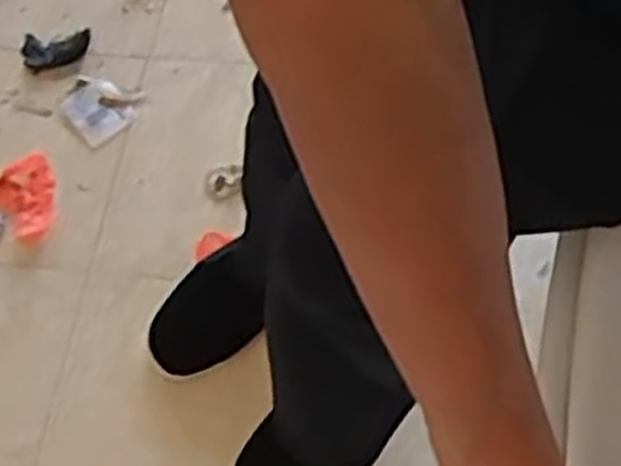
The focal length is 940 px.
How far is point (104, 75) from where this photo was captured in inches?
48.42

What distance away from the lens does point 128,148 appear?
3.898ft

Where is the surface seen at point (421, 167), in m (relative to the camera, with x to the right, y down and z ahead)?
(0.038, -0.022, 0.314)

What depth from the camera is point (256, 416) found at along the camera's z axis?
40.85 inches

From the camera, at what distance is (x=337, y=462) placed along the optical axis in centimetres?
90.1

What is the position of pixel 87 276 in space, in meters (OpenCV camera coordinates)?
(-0.258, 0.046, 1.131)

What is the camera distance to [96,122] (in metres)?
1.20

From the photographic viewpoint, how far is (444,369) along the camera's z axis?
33.1cm

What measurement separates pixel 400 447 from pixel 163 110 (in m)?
0.52

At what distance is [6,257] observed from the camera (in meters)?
1.16

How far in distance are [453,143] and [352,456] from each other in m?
0.63

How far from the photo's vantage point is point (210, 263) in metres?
1.06

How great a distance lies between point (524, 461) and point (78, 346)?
827 millimetres

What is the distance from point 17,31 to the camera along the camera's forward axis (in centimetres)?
127.1

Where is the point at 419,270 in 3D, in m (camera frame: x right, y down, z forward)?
(0.037, 0.012, 0.321)
